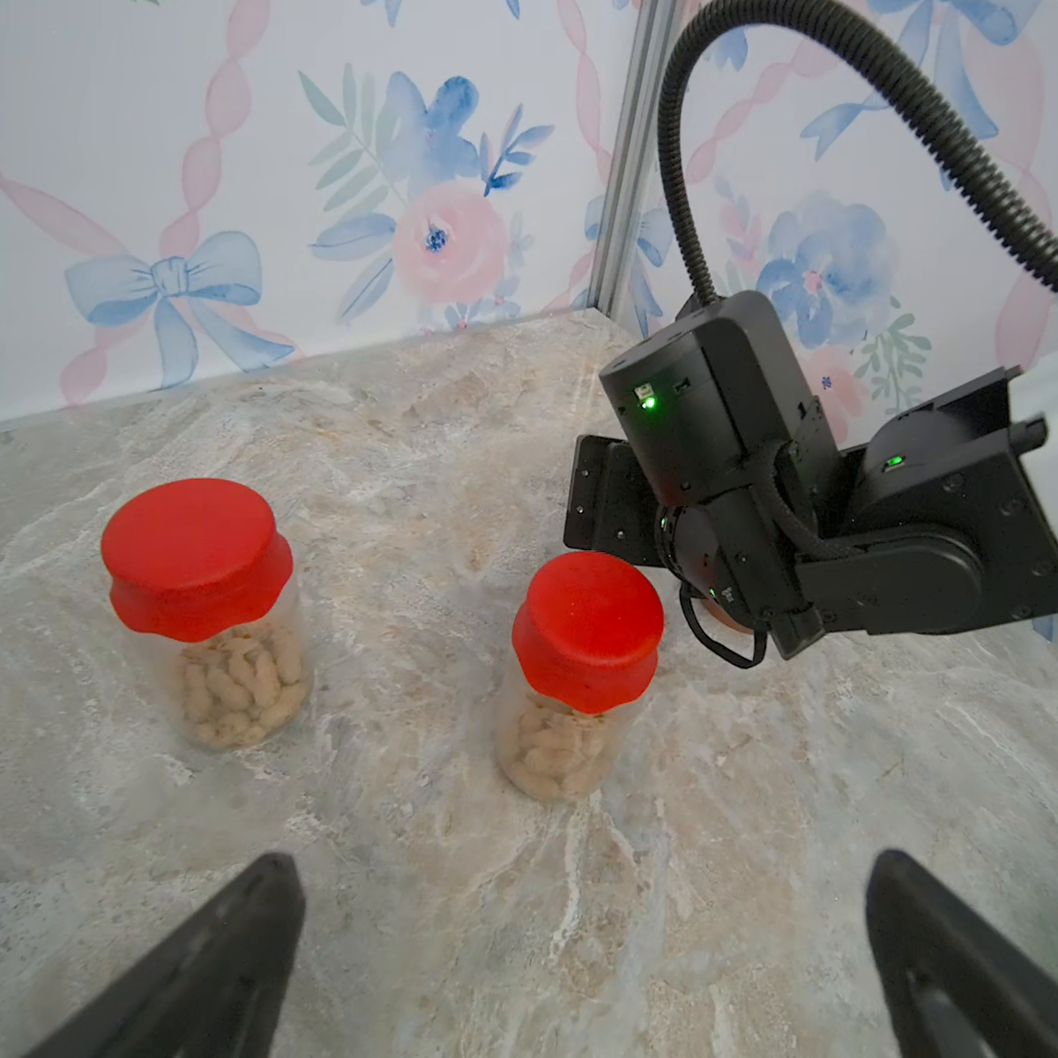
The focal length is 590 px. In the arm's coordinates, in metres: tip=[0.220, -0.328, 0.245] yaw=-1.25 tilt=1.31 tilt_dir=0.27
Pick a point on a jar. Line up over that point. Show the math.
Jar: at (201, 567)
Going straight down, the gripper lands: below the image
Offset right in the image ~ -0.142 m
Offset up in the image ~ 0.135 m
Image right, in the arm's axes = (cos(yaw), sin(yaw)) = (cos(-1.25), sin(-1.25)) = (0.315, -0.949)
Image up, in the arm's axes = (-sin(yaw), cos(yaw)) = (0.949, 0.315)
Move = offset right * image right + offset up * image up = -0.142 * (0.315, -0.949) + 0.135 * (0.949, 0.315) = (0.083, 0.177) m
New position = tip + move = (0.220, -0.328) + (0.083, 0.177) = (0.303, -0.151) m
Length of the move = sqrt(0.083**2 + 0.177**2) = 0.195 m
Lined up to begin with (within 0.02 m)? 0.195 >= 0.02, so no
